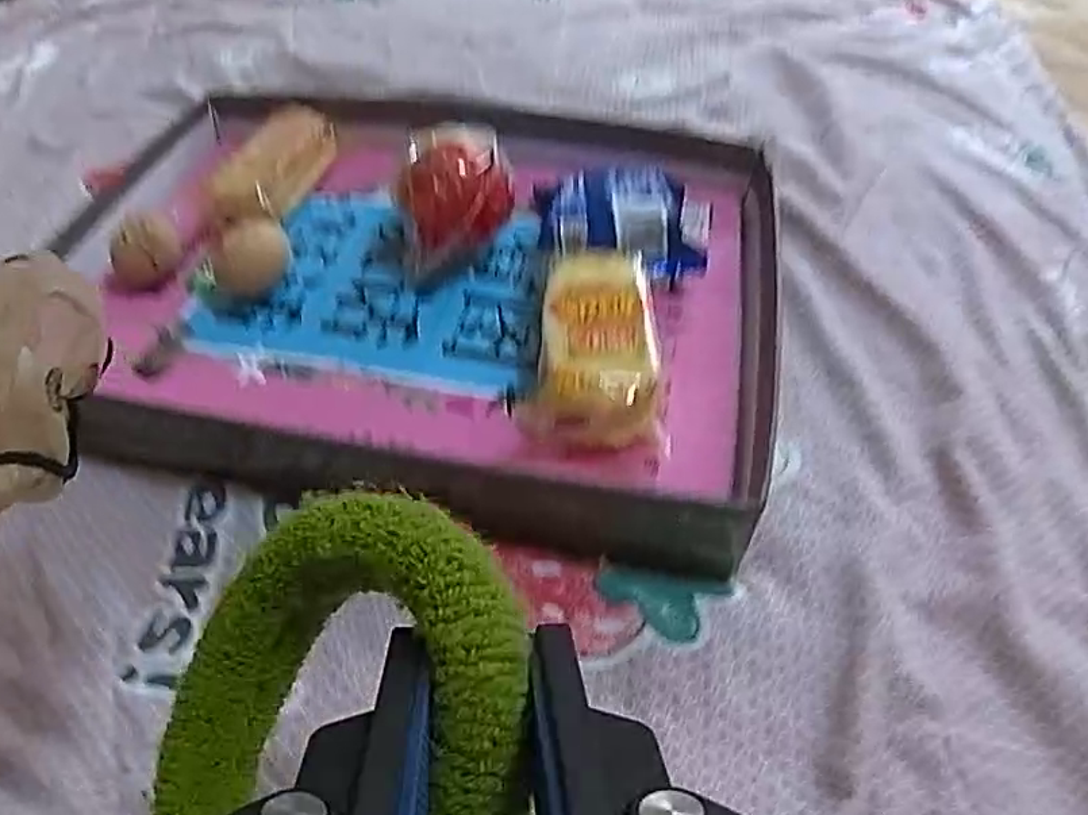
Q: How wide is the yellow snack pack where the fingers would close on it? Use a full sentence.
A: To grasp the yellow snack pack, the gripper must open about 0.041 m.
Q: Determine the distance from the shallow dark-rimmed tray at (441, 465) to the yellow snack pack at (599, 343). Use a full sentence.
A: Taking depth into account, the shallow dark-rimmed tray and the yellow snack pack are 0.073 m apart.
